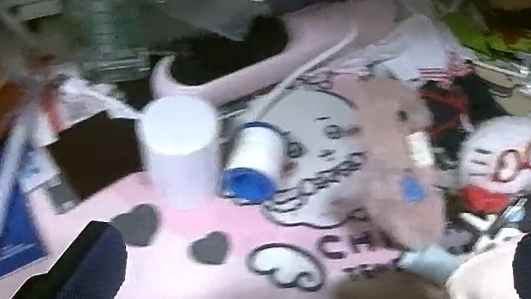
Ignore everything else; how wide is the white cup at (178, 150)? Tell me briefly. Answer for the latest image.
3.9 centimetres or so.

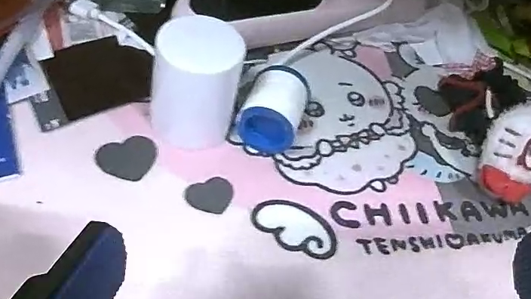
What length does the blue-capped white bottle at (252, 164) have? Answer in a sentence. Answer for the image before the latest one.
That's around 4.6 centimetres.

